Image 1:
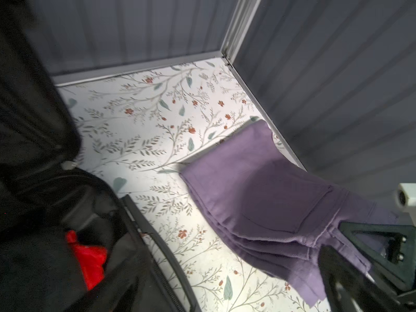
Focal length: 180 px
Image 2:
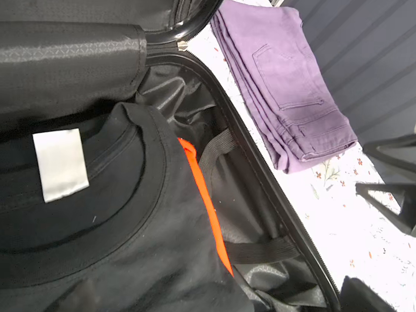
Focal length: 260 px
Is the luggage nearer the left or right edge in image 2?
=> left
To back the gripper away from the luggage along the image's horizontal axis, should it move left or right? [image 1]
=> right
